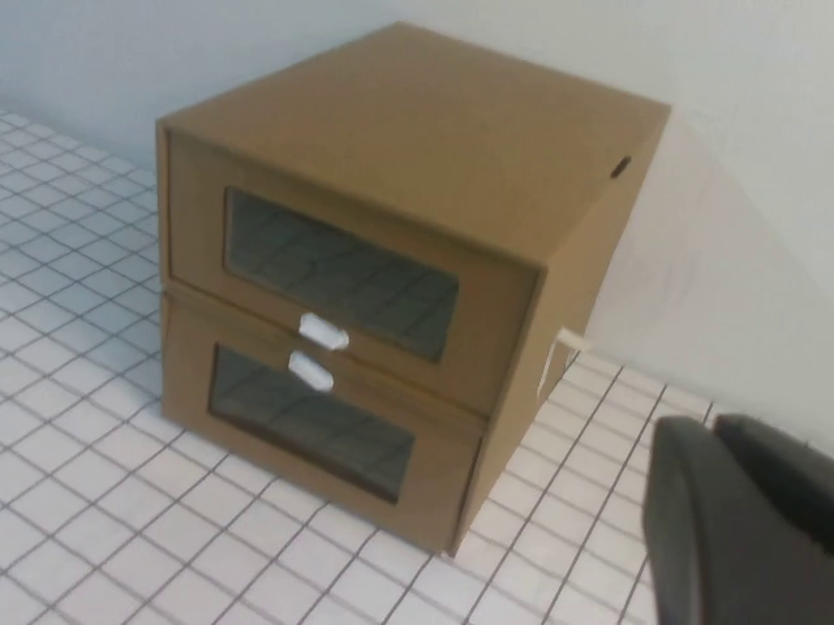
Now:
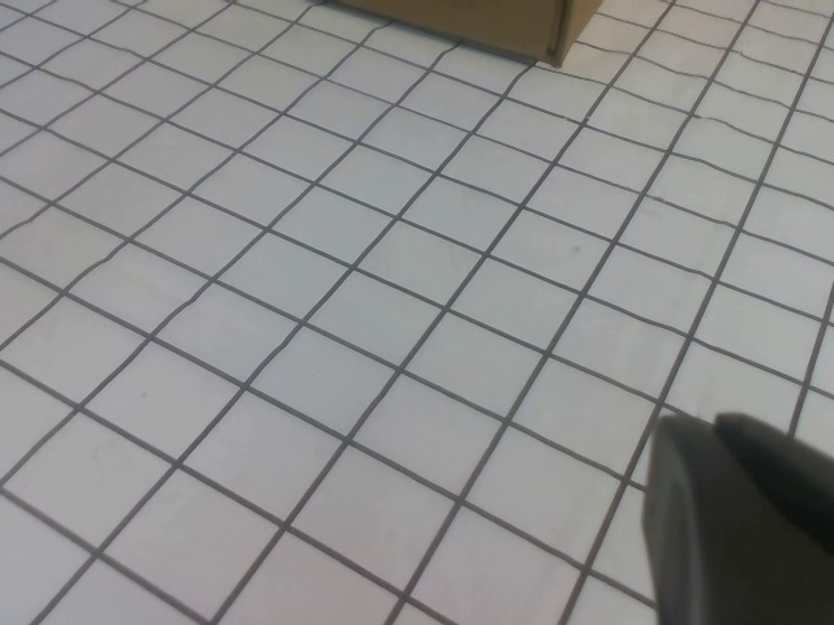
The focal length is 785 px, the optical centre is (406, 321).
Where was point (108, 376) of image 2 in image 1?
out of view
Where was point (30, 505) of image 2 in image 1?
out of view
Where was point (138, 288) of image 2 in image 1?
out of view
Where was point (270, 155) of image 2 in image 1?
out of view
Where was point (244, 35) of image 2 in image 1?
[215, 507]
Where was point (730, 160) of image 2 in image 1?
out of view
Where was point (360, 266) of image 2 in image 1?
out of view
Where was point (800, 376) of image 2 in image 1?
out of view
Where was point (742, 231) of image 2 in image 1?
out of view
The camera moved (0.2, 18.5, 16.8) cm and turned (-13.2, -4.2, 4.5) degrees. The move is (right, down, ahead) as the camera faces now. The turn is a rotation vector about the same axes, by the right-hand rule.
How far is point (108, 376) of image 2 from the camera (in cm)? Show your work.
Match in image 1: out of view, so can't triangulate
Depth ≈ 31.4 cm
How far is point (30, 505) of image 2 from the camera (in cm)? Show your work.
Match in image 1: out of view, so can't triangulate
Depth ≈ 27.8 cm
